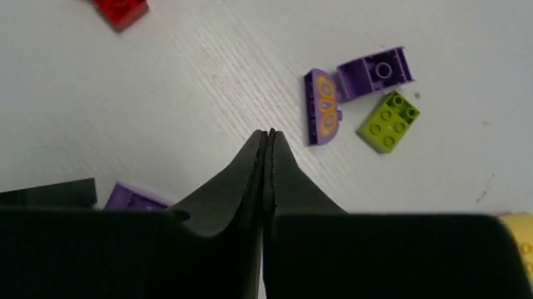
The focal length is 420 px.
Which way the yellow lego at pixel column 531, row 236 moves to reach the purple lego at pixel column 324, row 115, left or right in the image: left.
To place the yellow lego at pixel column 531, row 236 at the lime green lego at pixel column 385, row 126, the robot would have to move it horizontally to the left in the image.
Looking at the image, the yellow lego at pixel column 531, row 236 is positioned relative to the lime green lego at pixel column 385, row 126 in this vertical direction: down.
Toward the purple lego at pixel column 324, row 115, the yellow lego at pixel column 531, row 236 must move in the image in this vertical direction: up.
